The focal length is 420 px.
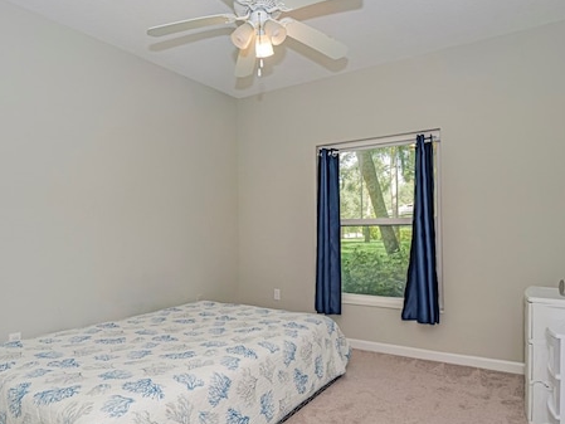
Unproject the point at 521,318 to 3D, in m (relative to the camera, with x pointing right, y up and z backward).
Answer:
(1.83, -0.82, -3.14)

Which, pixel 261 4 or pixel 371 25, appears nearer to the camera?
pixel 261 4

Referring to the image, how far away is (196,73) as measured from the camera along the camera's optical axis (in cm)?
401

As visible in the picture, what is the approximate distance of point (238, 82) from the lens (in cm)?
429

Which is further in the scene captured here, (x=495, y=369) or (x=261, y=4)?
(x=495, y=369)

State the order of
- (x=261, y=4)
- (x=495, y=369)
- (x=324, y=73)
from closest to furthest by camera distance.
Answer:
(x=261, y=4) < (x=495, y=369) < (x=324, y=73)

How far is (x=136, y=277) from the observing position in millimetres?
3517

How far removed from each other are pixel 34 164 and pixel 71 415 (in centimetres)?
189

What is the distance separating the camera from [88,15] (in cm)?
295

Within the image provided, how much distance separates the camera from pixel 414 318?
11.4 feet

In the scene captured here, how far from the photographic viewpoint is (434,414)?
2485mm

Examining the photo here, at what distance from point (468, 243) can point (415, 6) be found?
183 centimetres

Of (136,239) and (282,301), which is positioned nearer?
(136,239)

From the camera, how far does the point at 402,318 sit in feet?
11.8

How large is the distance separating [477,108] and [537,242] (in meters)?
1.14

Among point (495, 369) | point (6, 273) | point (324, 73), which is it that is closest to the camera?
point (6, 273)

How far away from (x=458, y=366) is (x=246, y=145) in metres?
3.02

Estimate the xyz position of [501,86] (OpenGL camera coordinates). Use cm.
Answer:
(171, 98, -328)

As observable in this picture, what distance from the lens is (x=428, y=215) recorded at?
11.3 feet

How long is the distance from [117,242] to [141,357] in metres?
1.38

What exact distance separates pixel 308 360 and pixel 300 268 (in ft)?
5.40

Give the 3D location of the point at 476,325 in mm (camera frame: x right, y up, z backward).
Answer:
(1571, -921, -3334)

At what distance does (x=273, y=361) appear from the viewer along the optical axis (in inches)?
92.5
